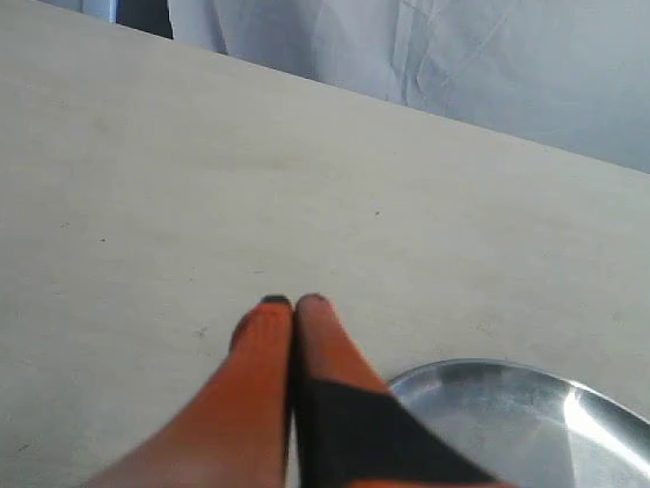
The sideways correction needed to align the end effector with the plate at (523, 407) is 13 centimeters to the right.
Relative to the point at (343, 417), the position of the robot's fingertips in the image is higher.
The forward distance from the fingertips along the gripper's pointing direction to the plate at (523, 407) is 16 centimeters.
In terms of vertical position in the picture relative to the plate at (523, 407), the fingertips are further up.
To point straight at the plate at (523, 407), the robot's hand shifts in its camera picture down.
